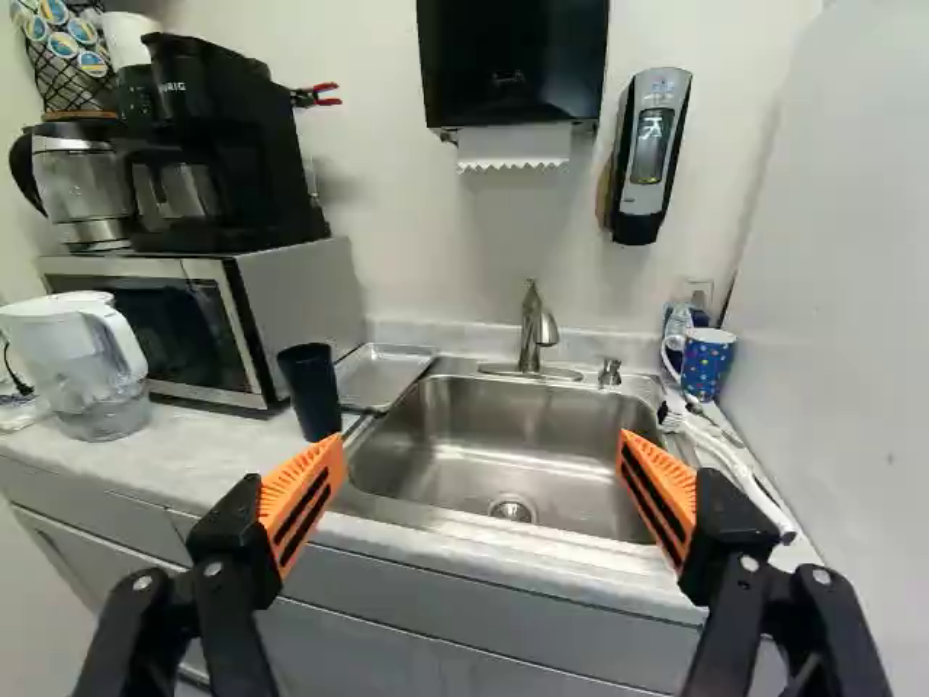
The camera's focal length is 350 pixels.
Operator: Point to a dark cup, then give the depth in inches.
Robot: column 311, row 394, 23.6 in
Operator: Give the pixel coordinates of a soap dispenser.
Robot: column 648, row 153
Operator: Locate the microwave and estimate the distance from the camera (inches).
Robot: column 296, row 312, 29.0 in
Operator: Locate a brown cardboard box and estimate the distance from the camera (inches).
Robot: There isn't a brown cardboard box in this view.
